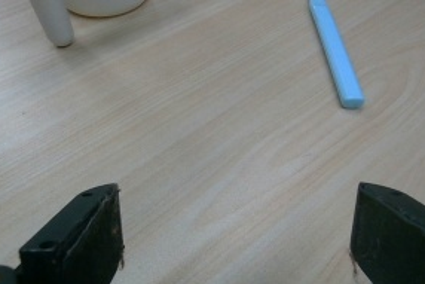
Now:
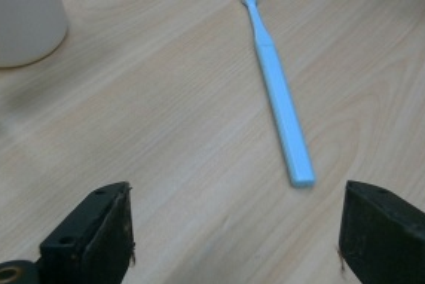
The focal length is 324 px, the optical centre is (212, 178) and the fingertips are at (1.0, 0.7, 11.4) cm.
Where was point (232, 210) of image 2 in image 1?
[285, 120]
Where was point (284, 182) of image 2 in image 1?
[334, 104]
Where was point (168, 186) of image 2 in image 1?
[228, 100]
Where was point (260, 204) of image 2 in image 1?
[312, 118]
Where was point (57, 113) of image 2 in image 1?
[137, 48]
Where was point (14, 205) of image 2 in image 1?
[99, 105]
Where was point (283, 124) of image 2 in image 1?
[335, 58]
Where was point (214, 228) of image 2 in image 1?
[268, 131]
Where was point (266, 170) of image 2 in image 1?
[318, 94]
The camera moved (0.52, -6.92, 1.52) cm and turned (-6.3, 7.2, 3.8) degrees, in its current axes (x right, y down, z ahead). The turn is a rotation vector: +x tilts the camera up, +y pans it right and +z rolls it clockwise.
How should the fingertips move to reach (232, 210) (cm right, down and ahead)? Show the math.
Match in image 1: (285, 120)
Lens distortion: small
With the camera's turn undone = (285, 120) rotated by (6.3, -7.2, -3.8) degrees = (239, 80)
Disparity in y = 80 − 210 = -130 px
Pixels from centre = 80 − 178 = -98 px
Depth = (focal length × move down − pixels from centre × move ahead) ÷ disparity = (324 × (-6.92) − (-98) × 1.52) ÷ (-130) = (-2242.08 − (-148.96)) ÷ (-130) = -2093.12 ÷ (-130) = 16.1 cm
Right of the camera = (x − centre x) × depth ÷ focal length = (232 − 212) × 16.1 ÷ 324 = 1.0 cm
Down from the camera = (y − centre y) × depth ÷ focal length = (210 − 178) × 16.1 ÷ 324 = 1.6 cm
From the fingertips = (right, down, depth) − fingertips = (1.0, 1.6, 16.1) − (1.0, 0.7, 11.4) = (0.0, 0.9, 4.7) cm
Between the fingers? no
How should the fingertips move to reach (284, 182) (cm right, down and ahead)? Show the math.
Match in image 1: (334, 104)
Lens distortion: small
With the camera's turn undone = (334, 104) rotated by (6.3, -7.2, -3.8) degrees = (286, 62)
Disparity in y = 62 − 182 = -120 px
Pixels from centre = 62 − 178 = -116 px
Depth = (focal length × move down − pixels from centre × move ahead) ÷ disparity = (324 × (-6.92) − (-116) × 1.52) ÷ (-120) = (-2242.08 − (-176.32)) ÷ (-120) = -2065.76 ÷ (-120) = 17.2 cm
Right of the camera = (x − centre x) × depth ÷ focal length = (284 − 212) × 17.2 ÷ 324 = 3.8 cm
Down from the camera = (y − centre y) × depth ÷ focal length = (182 − 178) × 17.2 ÷ 324 = 0.2 cm
From the fingertips = (right, down, depth) − fingertips = (3.8, 0.2, 17.2) − (1.0, 0.7, 11.4) = (2.8, -0.5, 5.8) cm
Between the fingers? no
